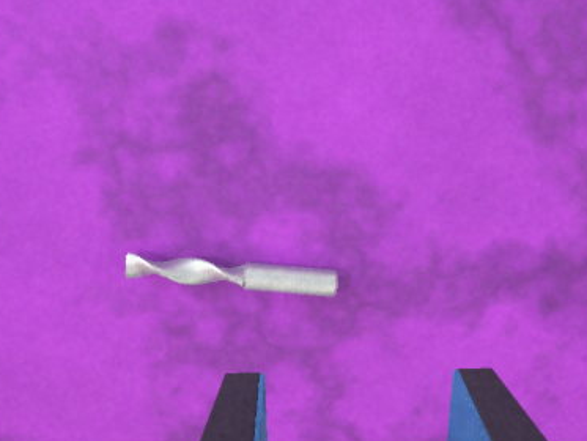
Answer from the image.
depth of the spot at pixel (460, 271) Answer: 22.8 centimeters
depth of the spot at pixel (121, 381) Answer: 24.0 centimeters
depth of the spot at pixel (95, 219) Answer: 21.7 centimeters
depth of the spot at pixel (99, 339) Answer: 23.4 centimeters
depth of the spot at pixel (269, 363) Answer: 23.9 centimeters
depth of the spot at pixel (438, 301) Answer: 23.2 centimeters
